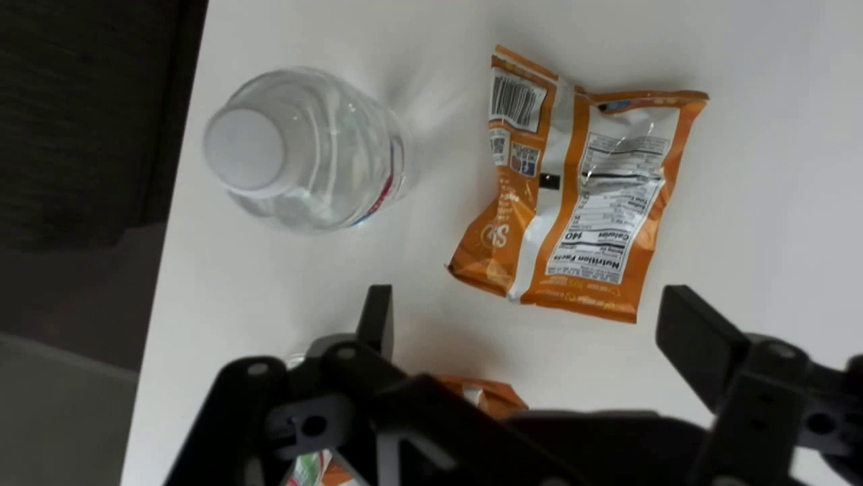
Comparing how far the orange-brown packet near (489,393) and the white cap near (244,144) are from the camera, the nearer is the white cap.
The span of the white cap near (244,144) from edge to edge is 23 mm.
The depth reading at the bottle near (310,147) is 147 mm.
